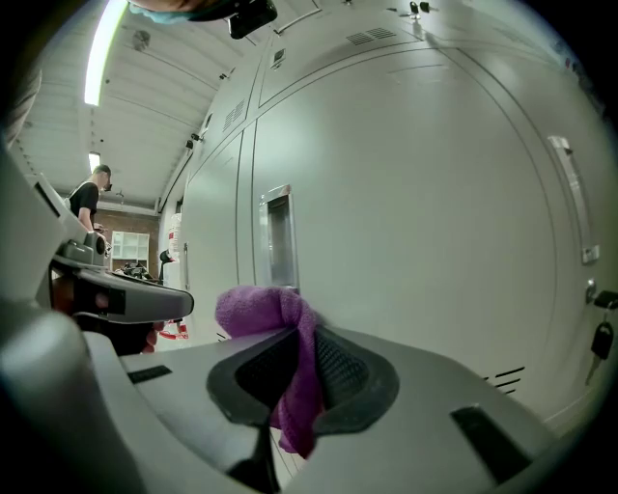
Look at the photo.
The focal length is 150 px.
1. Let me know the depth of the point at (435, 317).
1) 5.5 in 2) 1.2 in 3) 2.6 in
3
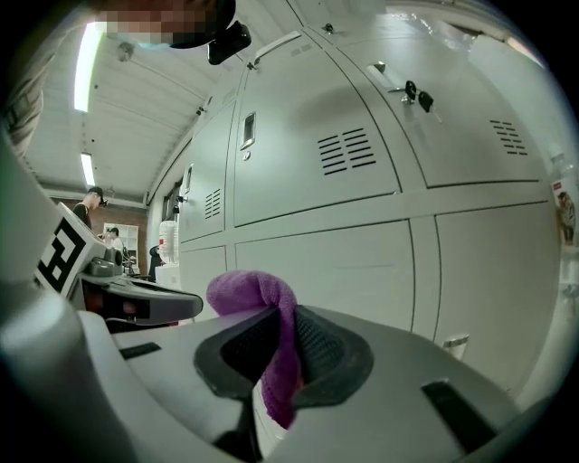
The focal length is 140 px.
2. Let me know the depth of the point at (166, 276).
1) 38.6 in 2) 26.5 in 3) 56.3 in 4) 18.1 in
1
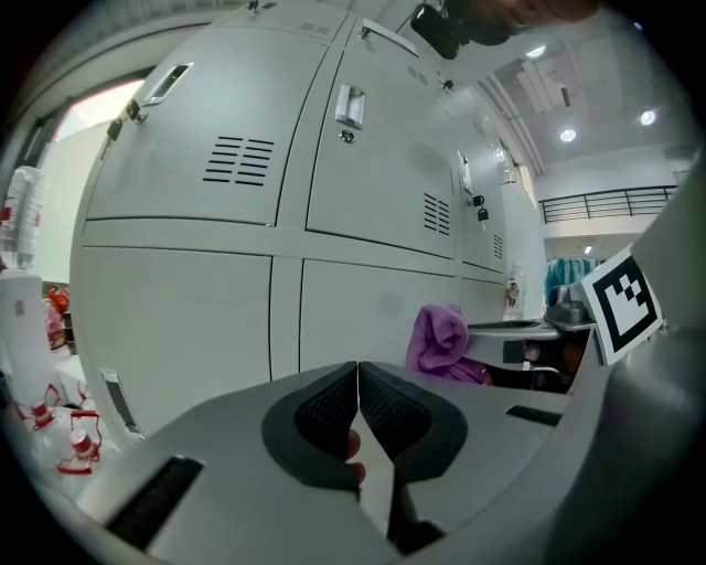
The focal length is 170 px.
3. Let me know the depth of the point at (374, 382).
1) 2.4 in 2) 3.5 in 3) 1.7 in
2
